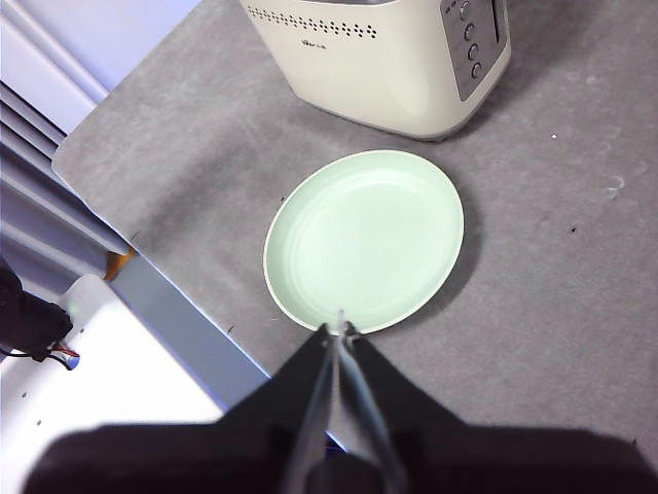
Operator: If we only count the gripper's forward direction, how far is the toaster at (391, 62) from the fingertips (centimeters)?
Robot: 31.2 cm
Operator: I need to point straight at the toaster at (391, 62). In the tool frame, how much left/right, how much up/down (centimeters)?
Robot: 4.7 cm to the right / 7.5 cm up
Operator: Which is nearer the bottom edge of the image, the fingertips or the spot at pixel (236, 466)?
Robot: the spot at pixel (236, 466)
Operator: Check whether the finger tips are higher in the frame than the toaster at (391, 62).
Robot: no
